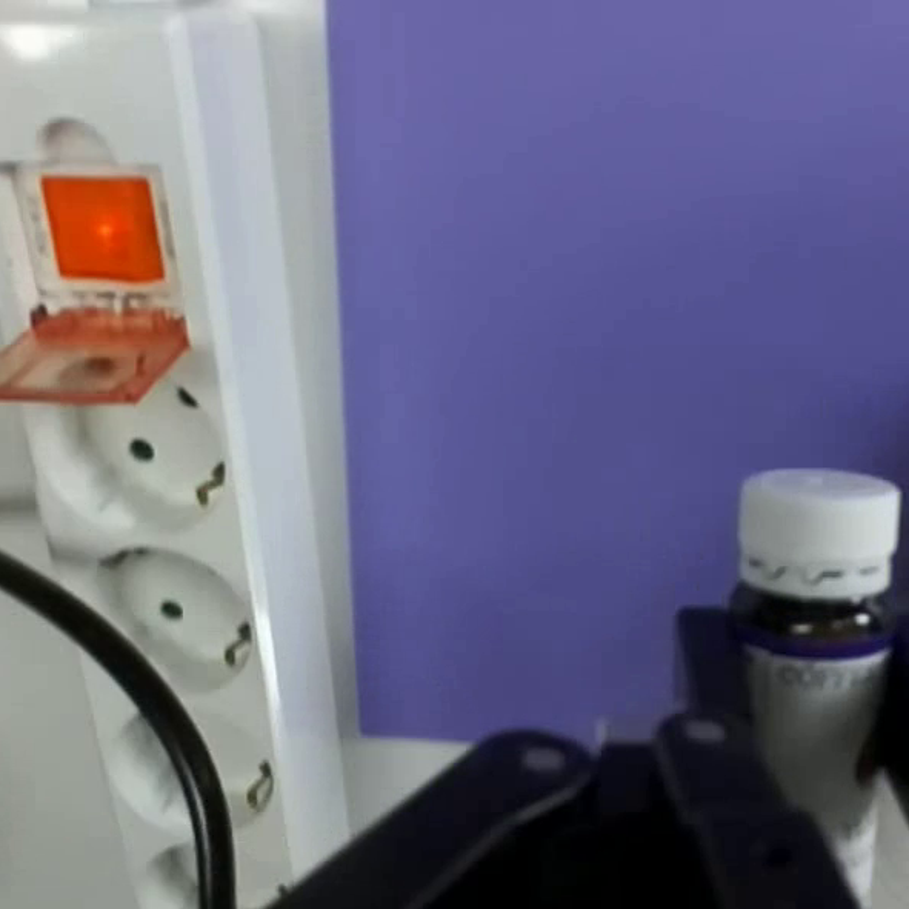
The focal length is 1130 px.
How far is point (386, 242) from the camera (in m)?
0.252
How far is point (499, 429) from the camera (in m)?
0.272
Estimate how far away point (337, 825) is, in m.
0.321
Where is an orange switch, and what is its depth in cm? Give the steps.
Location: (105, 236)
Edge pixels: (49, 229), (157, 229)
Apparent size = 157 - 49 = 108 px
Physical size ≈ 2.2 cm
Depth = focal length · physical size / apparent size = 1130 · 2.2 / 108 = 23.0 cm
